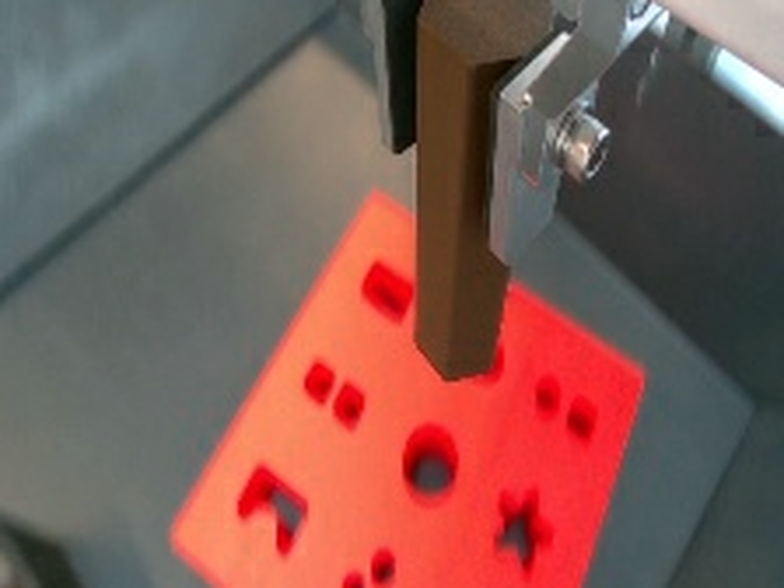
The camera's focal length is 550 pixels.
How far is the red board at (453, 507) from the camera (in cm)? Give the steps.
Actual size ≈ 22.9 cm
Edge pixels: (257, 386), (579, 585)
Size in pixels = √((579 - 257)² + (585 - 386)²) = 379 px
Distance from the camera = focal length × actual size / size in pixels = 550 × 22.9 / 379 = 33.2 cm
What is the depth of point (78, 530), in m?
0.382
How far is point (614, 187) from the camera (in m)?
0.443
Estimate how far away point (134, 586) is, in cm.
36.9
